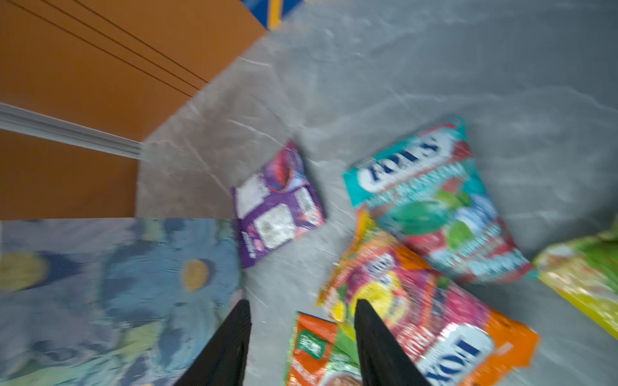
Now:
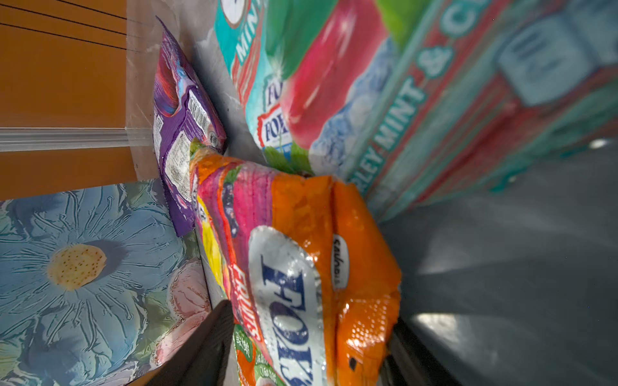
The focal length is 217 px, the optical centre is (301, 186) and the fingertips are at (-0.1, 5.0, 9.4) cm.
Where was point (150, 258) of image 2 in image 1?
[224, 279]
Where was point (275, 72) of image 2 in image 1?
[395, 226]
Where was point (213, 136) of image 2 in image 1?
[314, 218]
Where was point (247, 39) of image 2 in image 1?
[377, 202]
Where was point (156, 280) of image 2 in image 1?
[225, 298]
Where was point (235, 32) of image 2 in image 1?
[367, 194]
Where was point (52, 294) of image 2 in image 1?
[181, 292]
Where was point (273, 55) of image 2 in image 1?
[396, 221]
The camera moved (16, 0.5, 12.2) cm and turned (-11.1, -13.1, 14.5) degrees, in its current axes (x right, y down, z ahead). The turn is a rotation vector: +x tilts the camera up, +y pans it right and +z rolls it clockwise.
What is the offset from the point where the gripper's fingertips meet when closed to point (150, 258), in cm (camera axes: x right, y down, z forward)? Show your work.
Match in image 1: (224, 279)
Lens distortion: small
Corrected for the turn = (224, 279) rotated by (11.1, 13.1, -14.5) degrees = (297, 239)
Parallax in x = 297 − 150 = 147 px
Pixels from centre = 297 − 301 = -4 px
Depth = (focal length × move right − pixels from centre × move ahead) ÷ parallax = (217 × 16 − (-4) × 12.2) ÷ 147 = (3472 − (-48.8)) ÷ 147 = 3520.8 ÷ 147 = 24.0 cm
Right of the camera ≈ -16.7 cm
Down from the camera ≈ 7.4 cm
From the fingertips = (right, down, depth) − fingertips = (-16.7, 7.4, 24.0) − (-0.1, 5.0, 9.4) = (-16.6, 2.4, 14.6) cm
Is that point where the fingertips would close? no
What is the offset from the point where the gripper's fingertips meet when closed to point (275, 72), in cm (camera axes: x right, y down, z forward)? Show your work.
Match in image 1: (395, 226)
Lens distortion: small
Corrected for the turn = (395, 226) rotated by (11.1, 13.1, -14.5) degrees = (463, 151)
Parallax in x = 463 − 275 = 188 px
Pixels from centre = 463 − 301 = 162 px
Depth = (focal length × move right − pixels from centre × move ahead) ÷ parallax = (217 × 16 − 162 × 12.2) ÷ 188 = (3472 − 1976.4) ÷ 188 = 1495.6 ÷ 188 = 8.0 cm
Right of the camera ≈ -1.0 cm
Down from the camera ≈ -3.9 cm
From the fingertips = (right, down, depth) − fingertips = (-1.0, -3.9, 8.0) − (-0.1, 5.0, 9.4) = (-0.9, -8.9, -1.4) cm
Is that point where the fingertips would close? no
